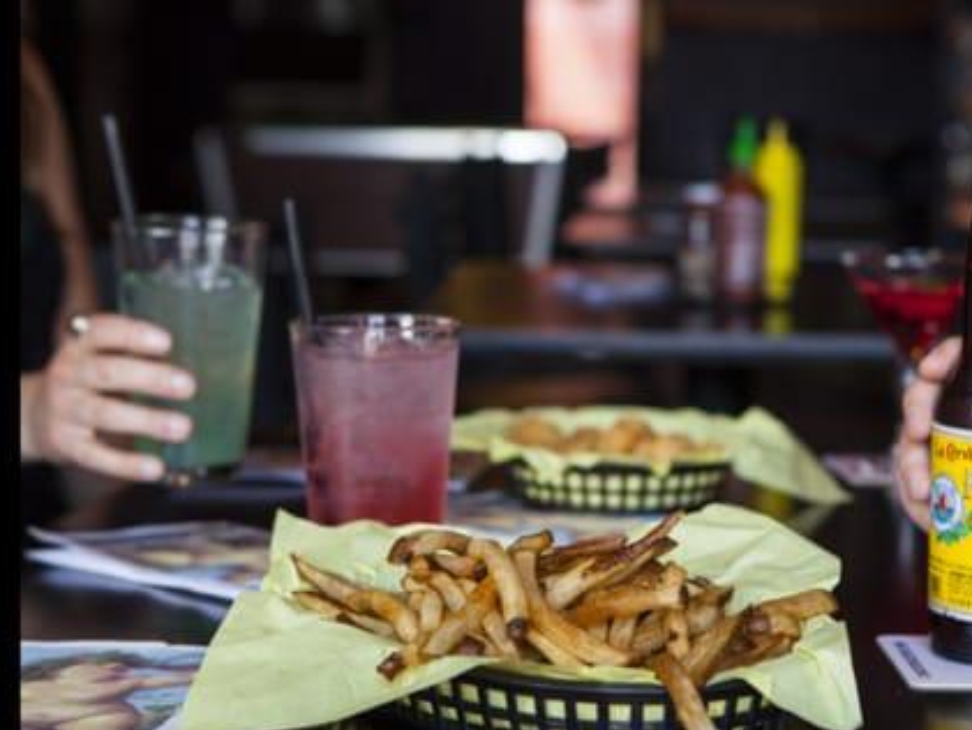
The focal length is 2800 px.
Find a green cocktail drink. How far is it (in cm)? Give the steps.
Pixel: (199, 329)
Endpoints: (188, 218), (215, 474)
Size in pixels = √((215 - 188)² + (474 - 218)²) = 257 px
Actual size ≈ 15.6 cm
Distance = focal length · actual size / size in pixels = 2800 · 15.6 / 257 = 170.0 cm
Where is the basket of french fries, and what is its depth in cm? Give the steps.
Pixel: (539, 645)
Endpoints: (215, 641), (843, 645)
Size in pixels = √((843 - 215)² + (645 - 641)²) = 628 px
Actual size ≈ 25.5 cm
Distance = focal length · actual size / size in pixels = 2800 · 25.5 / 628 = 113.7 cm
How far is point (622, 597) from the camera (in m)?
1.149
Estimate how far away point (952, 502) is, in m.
1.247
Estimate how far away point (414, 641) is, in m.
1.137
